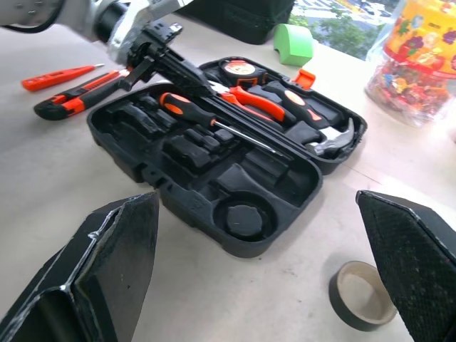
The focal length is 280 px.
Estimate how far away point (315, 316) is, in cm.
22.7
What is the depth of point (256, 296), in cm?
23.1
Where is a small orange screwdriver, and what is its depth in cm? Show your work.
Position in the image: (60, 76)
Opposite edges: (23, 87), (103, 64)
Span in pixels = √((103 − 23)² + (87 − 64)²) = 83 px
Actual span ≈ 12.0 cm
Depth = focal length × actual span ÷ span in pixels = 280 × 12.0 ÷ 83 = 40.5 cm
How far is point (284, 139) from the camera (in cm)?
32.8
